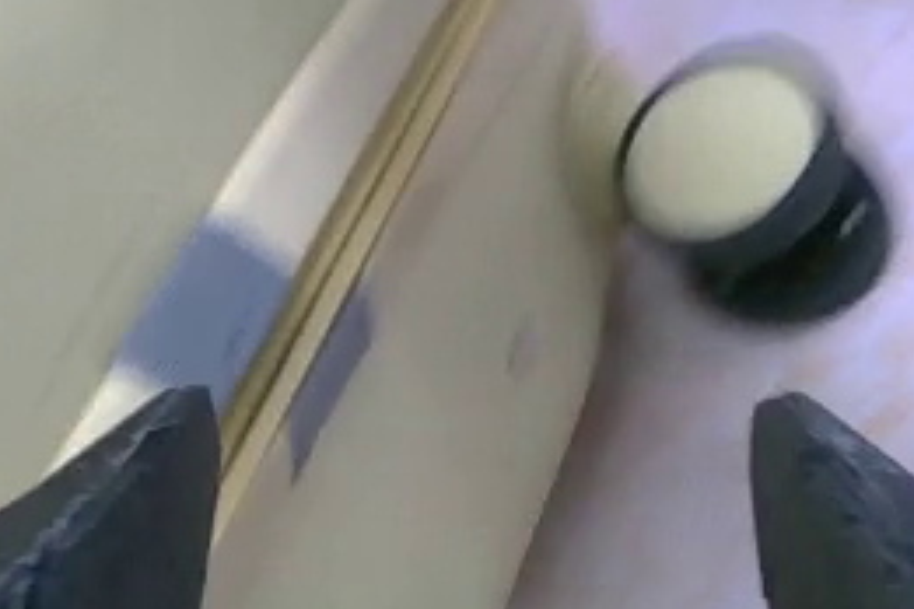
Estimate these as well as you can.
width of the wheel seen at (744, 180) in scene (centimeters)	4.5
